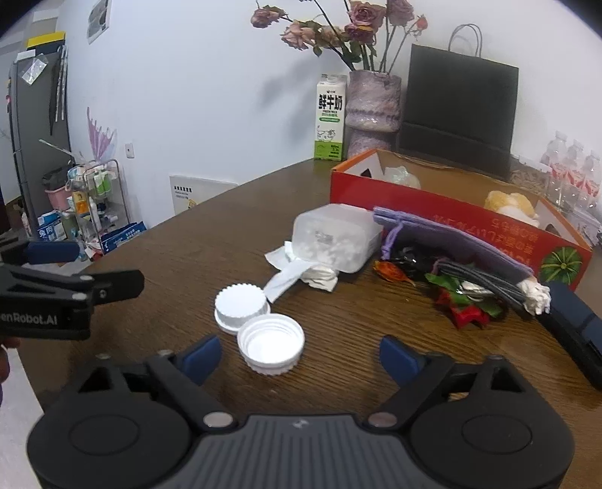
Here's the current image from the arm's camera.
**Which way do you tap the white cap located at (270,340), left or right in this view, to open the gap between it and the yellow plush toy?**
Left

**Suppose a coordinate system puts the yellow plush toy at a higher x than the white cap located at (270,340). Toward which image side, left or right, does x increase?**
Right

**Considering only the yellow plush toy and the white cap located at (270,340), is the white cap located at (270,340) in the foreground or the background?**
The foreground

